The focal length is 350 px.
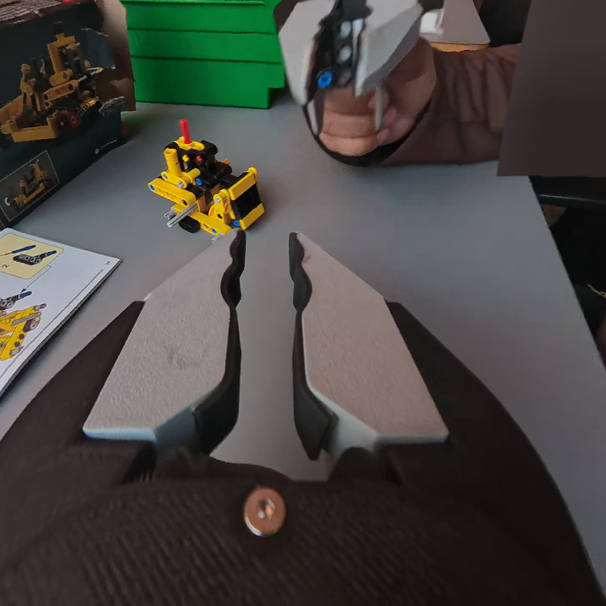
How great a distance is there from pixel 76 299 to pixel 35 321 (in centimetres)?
2.4

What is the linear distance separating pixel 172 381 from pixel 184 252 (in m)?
0.184

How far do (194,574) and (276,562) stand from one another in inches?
0.41

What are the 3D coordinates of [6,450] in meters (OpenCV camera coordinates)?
(-0.052, 0.025, 0.059)

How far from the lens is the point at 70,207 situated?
0.260 m

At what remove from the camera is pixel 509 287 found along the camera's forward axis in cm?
24.1

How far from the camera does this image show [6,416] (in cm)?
16.8

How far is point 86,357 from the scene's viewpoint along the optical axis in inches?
2.96

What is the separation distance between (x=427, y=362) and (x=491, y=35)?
128.5 cm

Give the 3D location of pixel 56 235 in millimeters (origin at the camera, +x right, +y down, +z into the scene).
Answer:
(-185, -51, 241)

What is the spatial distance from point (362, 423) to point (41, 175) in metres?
0.305

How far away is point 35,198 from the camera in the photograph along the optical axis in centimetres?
25.1

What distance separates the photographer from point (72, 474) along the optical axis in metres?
0.058

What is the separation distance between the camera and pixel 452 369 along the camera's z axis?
81 millimetres

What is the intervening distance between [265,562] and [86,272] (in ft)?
0.748

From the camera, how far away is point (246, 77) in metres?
0.335

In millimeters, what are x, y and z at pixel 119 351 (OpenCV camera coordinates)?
(-42, 11, 77)

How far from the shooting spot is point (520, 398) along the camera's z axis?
0.197m
